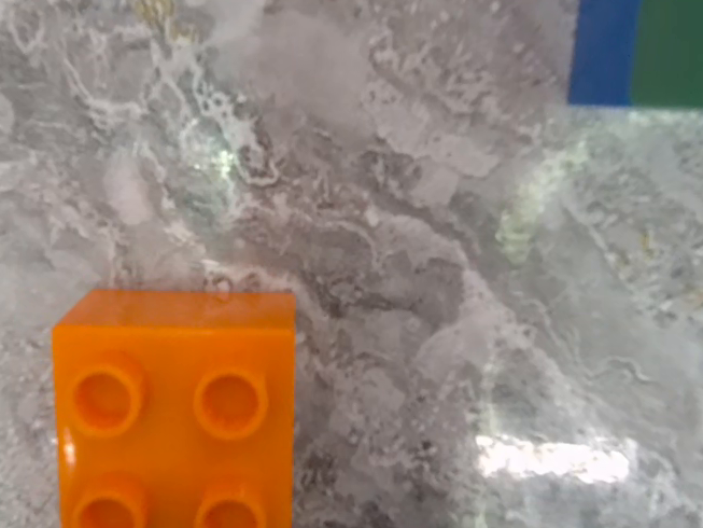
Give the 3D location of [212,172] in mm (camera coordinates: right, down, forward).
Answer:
(-21, -13, 108)

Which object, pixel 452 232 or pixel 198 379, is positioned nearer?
pixel 198 379

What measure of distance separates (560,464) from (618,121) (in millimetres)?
52

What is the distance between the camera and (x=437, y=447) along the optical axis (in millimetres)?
119

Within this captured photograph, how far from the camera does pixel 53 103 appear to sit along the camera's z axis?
10.4 cm

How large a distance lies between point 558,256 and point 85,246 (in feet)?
0.238

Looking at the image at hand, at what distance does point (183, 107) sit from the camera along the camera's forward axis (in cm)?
10.5

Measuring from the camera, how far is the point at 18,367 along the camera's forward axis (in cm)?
11.1

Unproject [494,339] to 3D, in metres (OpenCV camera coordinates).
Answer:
(0.022, 0.011, 0.116)

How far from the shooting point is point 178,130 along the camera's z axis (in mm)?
106

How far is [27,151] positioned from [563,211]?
8.1 cm

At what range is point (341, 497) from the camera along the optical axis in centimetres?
12.0

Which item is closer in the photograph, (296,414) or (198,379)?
(198,379)

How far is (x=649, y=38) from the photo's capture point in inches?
3.37

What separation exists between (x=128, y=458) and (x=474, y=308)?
56 mm

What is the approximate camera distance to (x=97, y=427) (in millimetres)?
90

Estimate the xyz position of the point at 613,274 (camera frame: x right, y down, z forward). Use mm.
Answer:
(40, 1, 116)

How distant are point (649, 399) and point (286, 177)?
0.067 m

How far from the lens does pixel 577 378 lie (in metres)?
0.119
